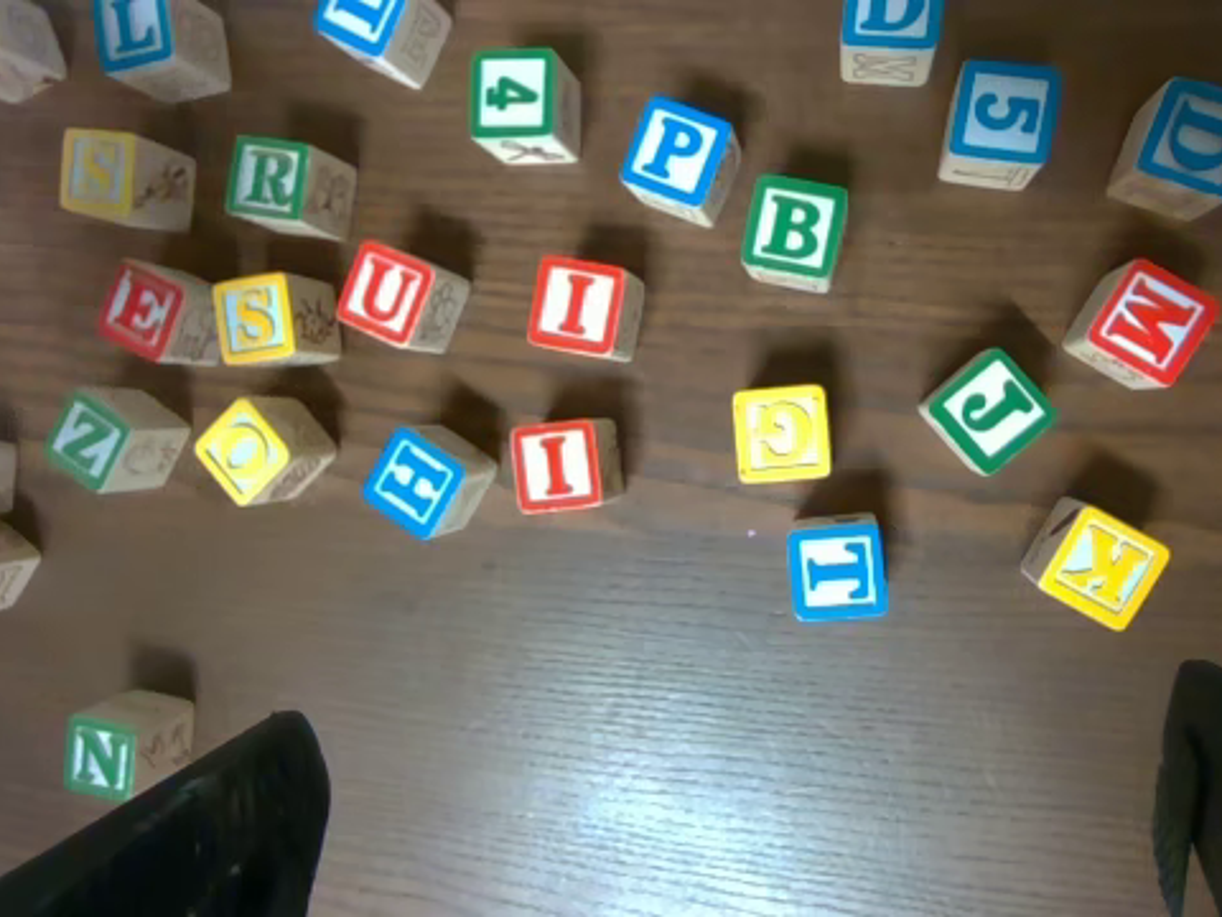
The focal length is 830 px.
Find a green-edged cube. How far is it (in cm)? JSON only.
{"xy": [803, 207], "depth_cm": 26.6}
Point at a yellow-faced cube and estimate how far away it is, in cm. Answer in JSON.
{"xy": [780, 416], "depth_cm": 27.0}
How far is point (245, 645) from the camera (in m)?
0.338
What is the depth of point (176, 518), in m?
0.340
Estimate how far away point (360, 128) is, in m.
0.320
